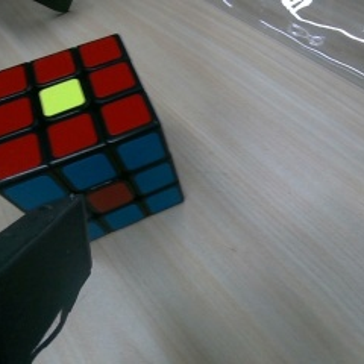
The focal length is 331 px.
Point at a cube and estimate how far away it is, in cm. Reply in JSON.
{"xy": [75, 129], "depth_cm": 11.1}
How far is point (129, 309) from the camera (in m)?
0.134
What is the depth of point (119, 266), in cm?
14.4
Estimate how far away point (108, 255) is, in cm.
14.7
